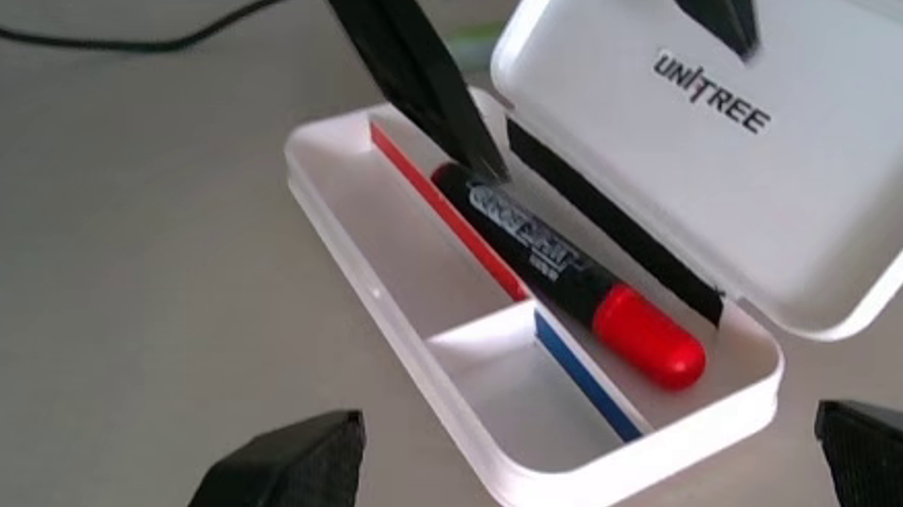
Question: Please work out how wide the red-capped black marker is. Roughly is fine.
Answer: 17 millimeters

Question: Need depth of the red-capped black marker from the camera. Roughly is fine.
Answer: 250 millimeters

